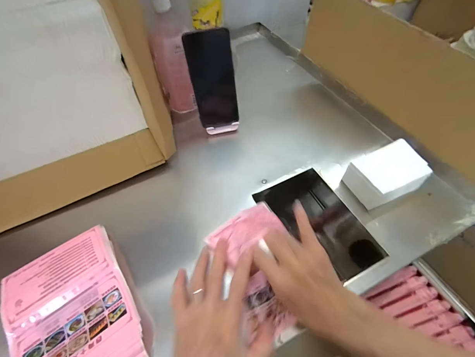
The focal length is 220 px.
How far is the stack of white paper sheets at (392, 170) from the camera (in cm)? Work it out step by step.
Opposite edges: (350, 191), (423, 158)
True size across the line of sight ≈ 12.8 cm
Size in pixels = sqrt((423 - 350)^2 + (191 - 158)^2) = 80 px
Distance from the camera = focal length * true size / size in pixels = 220 * 12.8 / 80 = 35.2 cm
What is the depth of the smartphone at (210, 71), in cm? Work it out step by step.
Opposite edges: (204, 29), (218, 127)
True size across the line of sight ≈ 17.6 cm
Size in pixels = sqrt((218 - 204)^2 + (127 - 29)^2) = 99 px
Distance from the camera = focal length * true size / size in pixels = 220 * 17.6 / 99 = 39.1 cm
